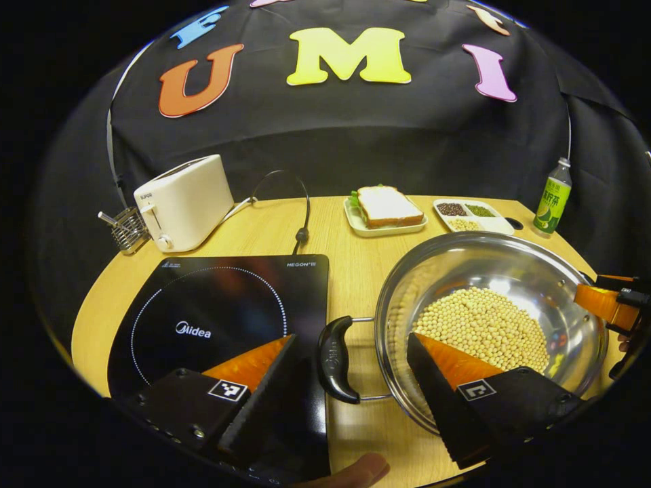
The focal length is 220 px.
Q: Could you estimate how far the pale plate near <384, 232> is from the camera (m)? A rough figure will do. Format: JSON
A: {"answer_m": 0.34}
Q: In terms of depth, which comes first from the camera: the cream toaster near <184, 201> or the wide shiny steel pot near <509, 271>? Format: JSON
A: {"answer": "wide shiny steel pot"}
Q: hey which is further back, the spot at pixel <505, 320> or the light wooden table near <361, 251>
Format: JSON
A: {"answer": "light wooden table near <361, 251>"}
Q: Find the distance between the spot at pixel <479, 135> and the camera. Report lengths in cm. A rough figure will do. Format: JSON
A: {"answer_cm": 44}
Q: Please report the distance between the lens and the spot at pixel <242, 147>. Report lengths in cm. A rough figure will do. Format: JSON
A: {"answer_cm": 52}
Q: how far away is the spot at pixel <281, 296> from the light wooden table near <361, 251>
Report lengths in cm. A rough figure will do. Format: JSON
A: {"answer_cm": 16}
